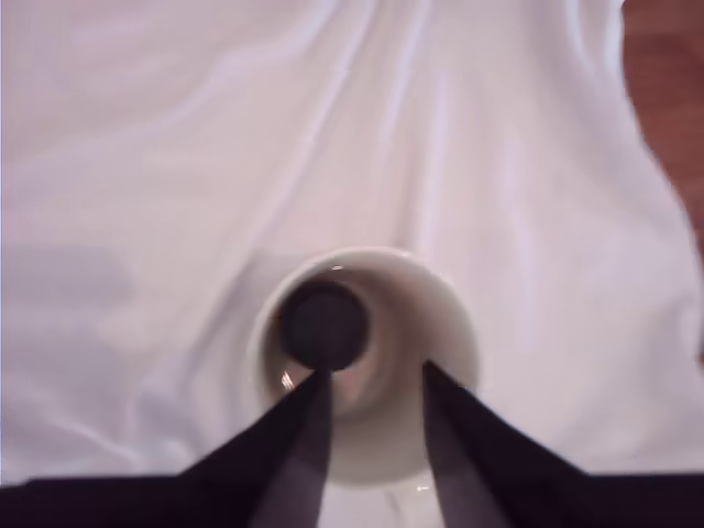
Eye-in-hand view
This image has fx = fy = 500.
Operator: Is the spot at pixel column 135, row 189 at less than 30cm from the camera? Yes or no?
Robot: yes
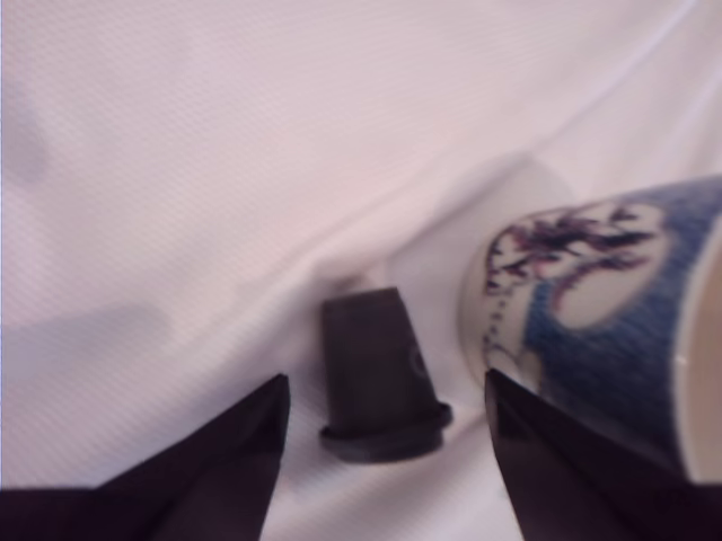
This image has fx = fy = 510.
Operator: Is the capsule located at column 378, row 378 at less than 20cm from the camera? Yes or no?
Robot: yes
